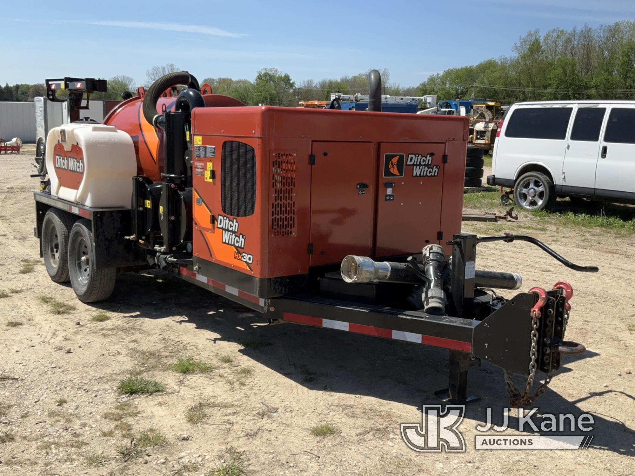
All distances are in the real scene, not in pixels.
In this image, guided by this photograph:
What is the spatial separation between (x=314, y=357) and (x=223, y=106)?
2.81 metres

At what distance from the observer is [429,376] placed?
5.11m

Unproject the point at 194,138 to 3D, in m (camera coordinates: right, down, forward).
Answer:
(-1.07, -0.87, 5.45)

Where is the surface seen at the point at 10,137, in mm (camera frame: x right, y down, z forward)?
(-19253, -6298, 39438)

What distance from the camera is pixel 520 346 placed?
3828mm

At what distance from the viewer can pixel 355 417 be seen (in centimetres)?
437

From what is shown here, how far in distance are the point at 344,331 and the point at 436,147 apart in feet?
5.98

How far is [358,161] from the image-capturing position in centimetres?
506

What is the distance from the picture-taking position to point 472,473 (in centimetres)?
369

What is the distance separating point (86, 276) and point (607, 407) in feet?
17.5

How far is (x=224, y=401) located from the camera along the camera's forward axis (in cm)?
460

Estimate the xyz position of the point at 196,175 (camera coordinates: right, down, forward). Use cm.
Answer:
(-105, -54, 545)

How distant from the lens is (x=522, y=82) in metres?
68.1

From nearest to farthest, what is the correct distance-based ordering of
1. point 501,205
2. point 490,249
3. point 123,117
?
point 123,117 → point 490,249 → point 501,205

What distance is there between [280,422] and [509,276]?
2.12 m

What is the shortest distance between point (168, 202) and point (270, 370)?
1.88m

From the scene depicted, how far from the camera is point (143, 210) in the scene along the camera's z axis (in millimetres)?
6449

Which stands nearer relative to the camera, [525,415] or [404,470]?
[404,470]

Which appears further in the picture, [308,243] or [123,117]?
[123,117]

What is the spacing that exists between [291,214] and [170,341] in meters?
1.98

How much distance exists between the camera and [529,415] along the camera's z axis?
445cm

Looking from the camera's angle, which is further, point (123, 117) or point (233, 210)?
point (123, 117)

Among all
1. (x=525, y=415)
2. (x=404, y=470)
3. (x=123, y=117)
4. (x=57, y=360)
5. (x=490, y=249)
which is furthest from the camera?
(x=490, y=249)
